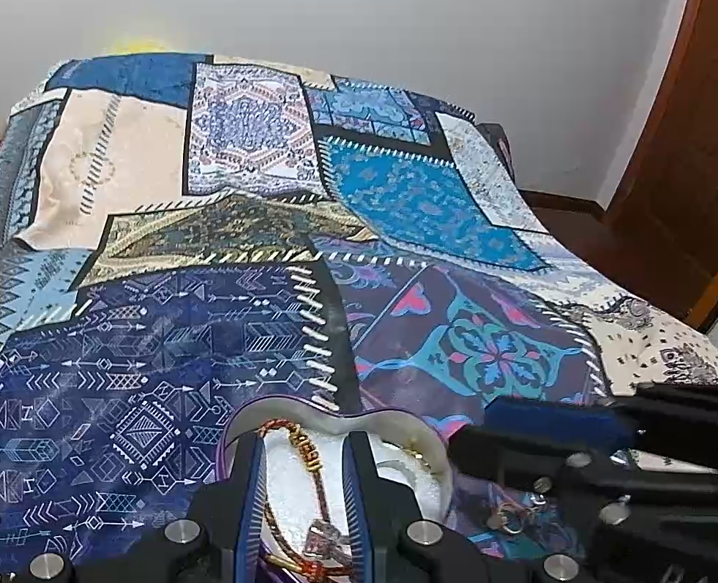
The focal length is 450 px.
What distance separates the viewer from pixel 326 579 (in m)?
0.134

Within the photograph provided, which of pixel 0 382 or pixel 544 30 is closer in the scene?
pixel 0 382

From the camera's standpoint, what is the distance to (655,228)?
1.785 m

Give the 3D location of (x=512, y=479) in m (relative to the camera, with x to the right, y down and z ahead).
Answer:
(0.050, 0.057, 0.127)

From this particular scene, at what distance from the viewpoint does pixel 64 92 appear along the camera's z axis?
0.448 m

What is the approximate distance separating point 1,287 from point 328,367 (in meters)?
0.238

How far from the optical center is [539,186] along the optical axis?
197.7 cm

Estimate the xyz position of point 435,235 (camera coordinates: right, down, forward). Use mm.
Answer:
(88, -64, 504)

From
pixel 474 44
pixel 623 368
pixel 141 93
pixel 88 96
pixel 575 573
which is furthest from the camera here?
pixel 474 44

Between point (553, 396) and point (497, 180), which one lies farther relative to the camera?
point (497, 180)

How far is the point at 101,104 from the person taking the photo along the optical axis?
18.42 inches

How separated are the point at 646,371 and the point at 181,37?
1.359m

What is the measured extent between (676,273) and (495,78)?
3.807ft

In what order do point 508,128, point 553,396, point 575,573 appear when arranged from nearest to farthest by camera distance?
point 575,573, point 553,396, point 508,128

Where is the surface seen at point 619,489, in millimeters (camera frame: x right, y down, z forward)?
(69, 48, 93)

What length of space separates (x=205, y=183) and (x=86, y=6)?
1.018 metres

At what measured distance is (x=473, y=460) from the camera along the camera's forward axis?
0.462ft

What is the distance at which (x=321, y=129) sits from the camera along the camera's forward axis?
0.608m

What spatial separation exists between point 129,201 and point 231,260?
0.220 metres

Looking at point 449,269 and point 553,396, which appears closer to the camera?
point 553,396

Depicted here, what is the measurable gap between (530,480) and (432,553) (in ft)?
0.215

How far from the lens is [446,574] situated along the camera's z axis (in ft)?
0.213

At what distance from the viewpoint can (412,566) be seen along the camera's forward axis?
0.229ft
